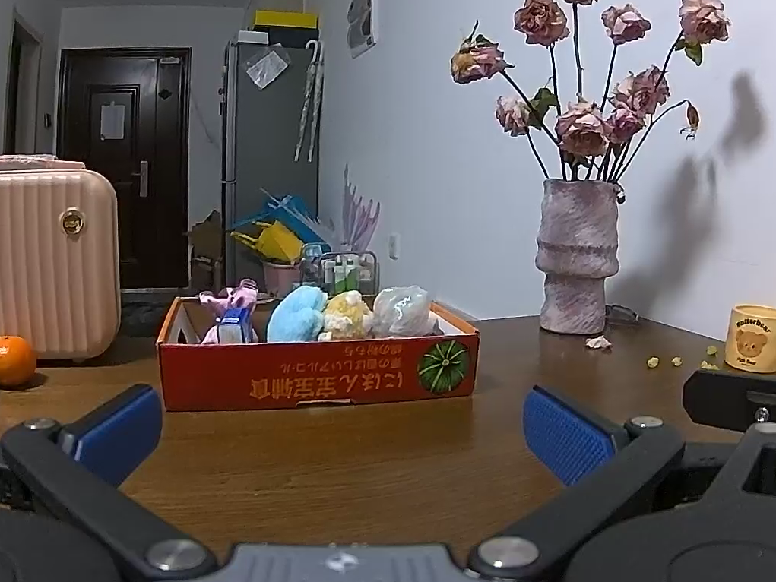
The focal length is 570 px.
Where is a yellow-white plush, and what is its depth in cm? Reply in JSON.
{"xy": [345, 313], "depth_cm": 59.8}
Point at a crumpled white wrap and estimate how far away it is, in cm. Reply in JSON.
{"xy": [403, 309], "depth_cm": 61.6}
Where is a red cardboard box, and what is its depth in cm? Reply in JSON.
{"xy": [316, 377], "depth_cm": 55.0}
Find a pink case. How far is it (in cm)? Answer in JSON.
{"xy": [5, 260], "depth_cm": 59.0}
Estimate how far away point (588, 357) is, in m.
0.715
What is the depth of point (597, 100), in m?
1.052
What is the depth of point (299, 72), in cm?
324.9
